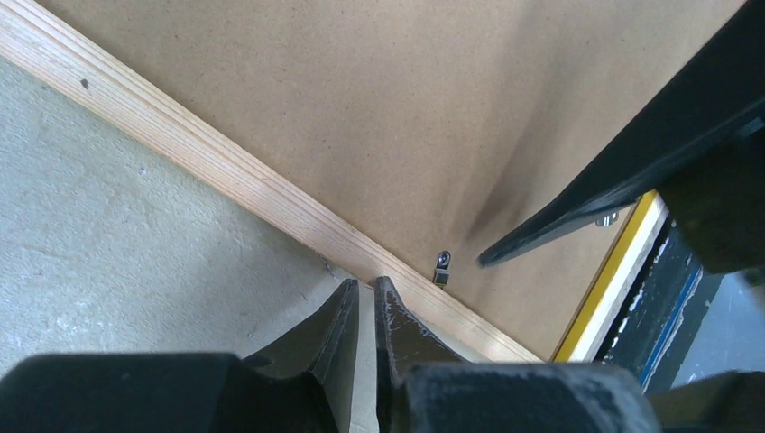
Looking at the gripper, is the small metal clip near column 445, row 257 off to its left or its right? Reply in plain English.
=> right
